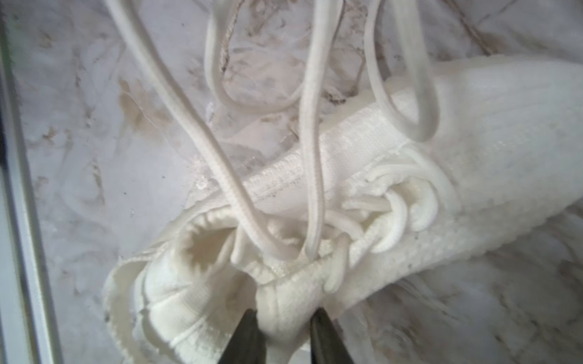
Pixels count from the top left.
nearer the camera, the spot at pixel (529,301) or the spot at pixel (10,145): The spot at pixel (529,301)
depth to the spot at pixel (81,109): 18 centimeters
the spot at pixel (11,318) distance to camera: 17 centimeters
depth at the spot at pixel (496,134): 10 centimeters
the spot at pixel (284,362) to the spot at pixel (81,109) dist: 22 centimeters
